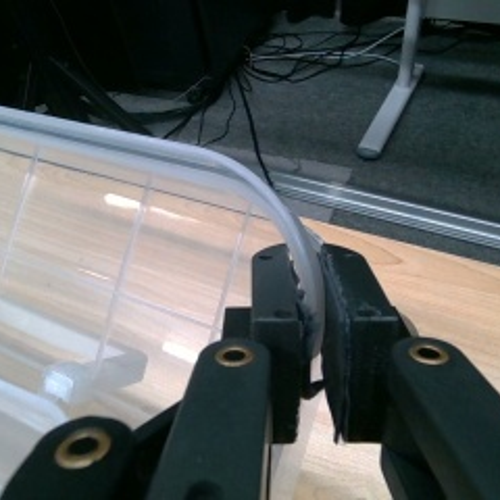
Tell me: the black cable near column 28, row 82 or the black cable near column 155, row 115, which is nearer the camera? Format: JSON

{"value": "black cable near column 28, row 82"}

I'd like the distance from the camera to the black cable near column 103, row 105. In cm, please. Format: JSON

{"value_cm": 142.2}

